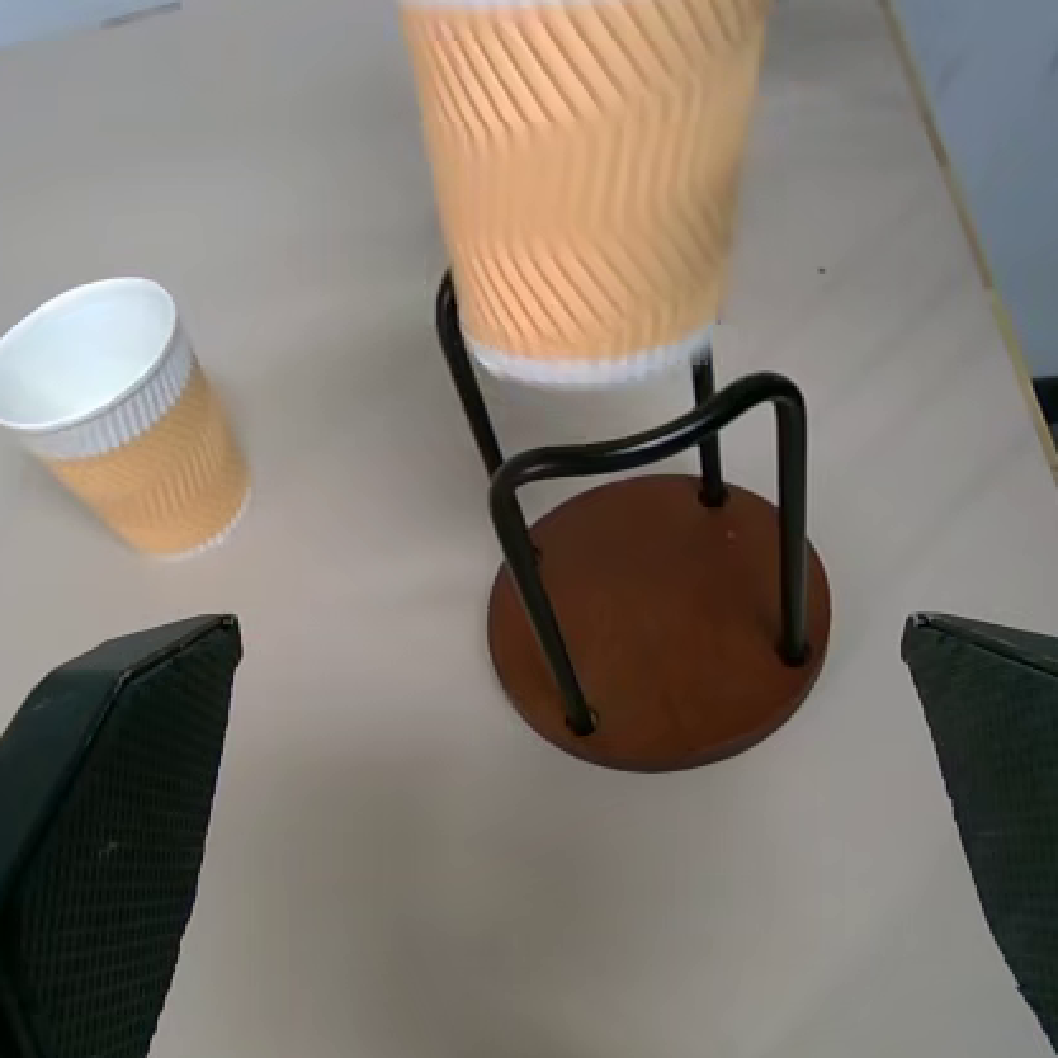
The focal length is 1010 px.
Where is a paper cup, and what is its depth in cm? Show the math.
Position in the image: (135, 440)
Edge pixels: (32, 312), (243, 506)
Size in the image = √((243 - 32)² + (506 - 312)²) = 287 px
Real size ≈ 10.1 cm
Distance = focal length · real size / size in the image = 1010 · 10.1 / 287 = 35.5 cm
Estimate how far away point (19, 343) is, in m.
0.35
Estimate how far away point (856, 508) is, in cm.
31.8
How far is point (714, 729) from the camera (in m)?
0.28
